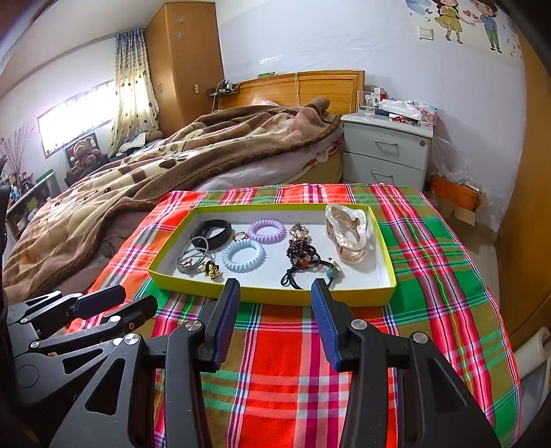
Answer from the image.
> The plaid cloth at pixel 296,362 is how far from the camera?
16.1 centimetres
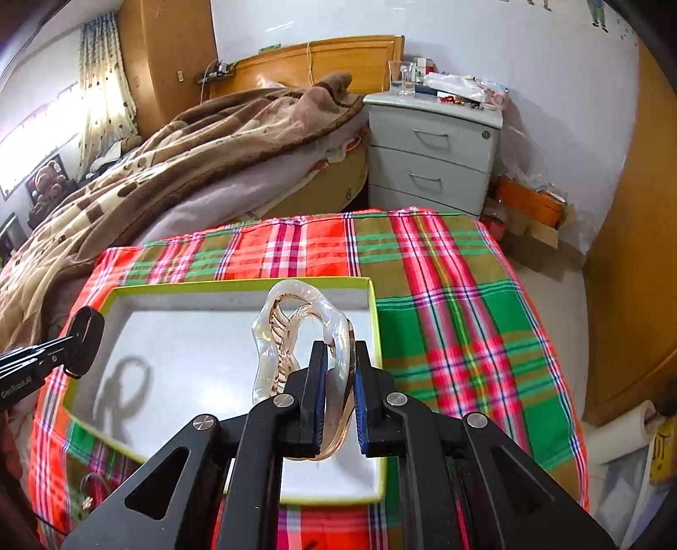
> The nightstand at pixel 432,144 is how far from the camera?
62.4 centimetres
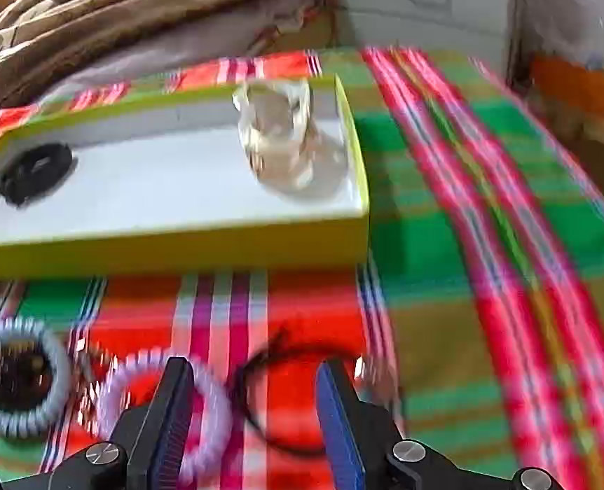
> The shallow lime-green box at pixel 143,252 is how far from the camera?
19.3 centimetres
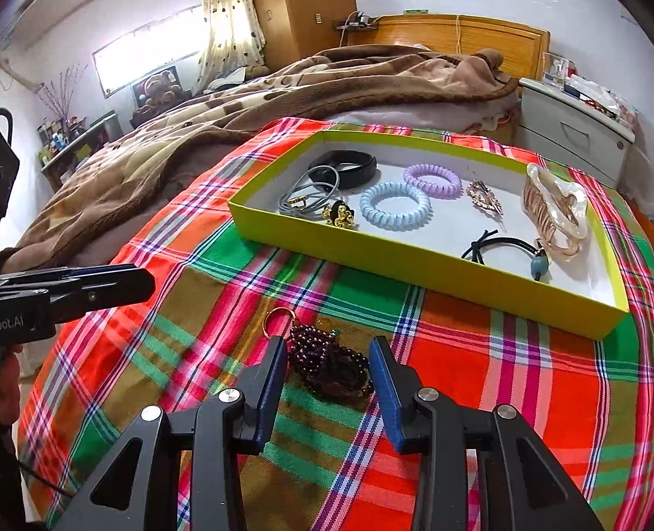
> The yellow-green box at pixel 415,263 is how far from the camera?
13.5 centimetres
